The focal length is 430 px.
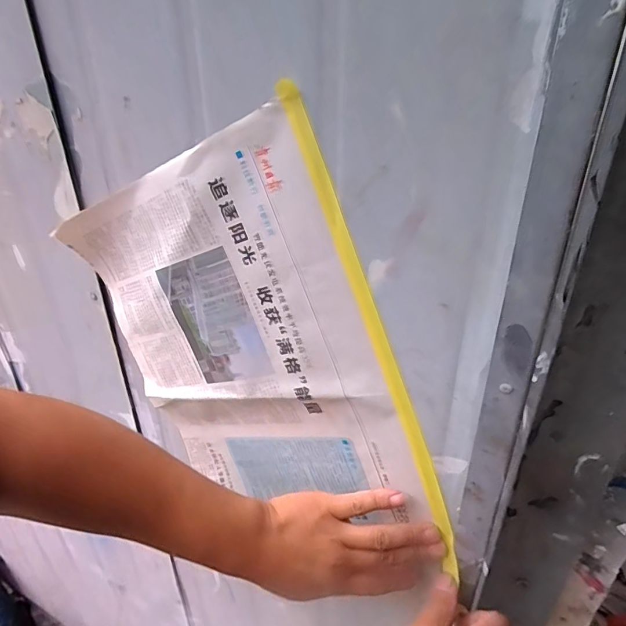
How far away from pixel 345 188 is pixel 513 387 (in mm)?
169

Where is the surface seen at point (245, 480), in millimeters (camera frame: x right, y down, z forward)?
(-72, 179, 462)

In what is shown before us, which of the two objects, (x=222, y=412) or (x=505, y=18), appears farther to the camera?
(x=222, y=412)

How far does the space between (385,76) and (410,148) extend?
0.04 meters

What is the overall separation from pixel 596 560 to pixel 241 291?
1.716ft

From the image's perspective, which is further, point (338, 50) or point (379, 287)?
point (379, 287)

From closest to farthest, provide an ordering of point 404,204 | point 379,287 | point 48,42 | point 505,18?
point 505,18, point 404,204, point 379,287, point 48,42

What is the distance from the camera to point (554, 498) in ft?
1.36

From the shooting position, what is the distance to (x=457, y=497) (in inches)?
13.41

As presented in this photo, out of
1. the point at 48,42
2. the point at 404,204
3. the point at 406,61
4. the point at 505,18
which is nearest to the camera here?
the point at 505,18

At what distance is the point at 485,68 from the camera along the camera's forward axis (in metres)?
0.22

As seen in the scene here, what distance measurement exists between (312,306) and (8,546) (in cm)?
111.9

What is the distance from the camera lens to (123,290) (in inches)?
16.87

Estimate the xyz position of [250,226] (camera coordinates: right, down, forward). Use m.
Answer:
(-0.048, -0.066, 0.329)

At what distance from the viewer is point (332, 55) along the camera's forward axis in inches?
10.05

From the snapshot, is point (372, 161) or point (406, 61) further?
point (372, 161)

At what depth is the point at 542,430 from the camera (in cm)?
38.6

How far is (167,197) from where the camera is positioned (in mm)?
354

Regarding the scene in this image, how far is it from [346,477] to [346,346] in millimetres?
139

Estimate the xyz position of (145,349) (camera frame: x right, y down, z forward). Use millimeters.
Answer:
(-170, 37, 438)

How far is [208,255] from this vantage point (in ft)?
1.18

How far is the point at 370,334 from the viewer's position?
12.52 inches

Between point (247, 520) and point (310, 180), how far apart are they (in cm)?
26.8
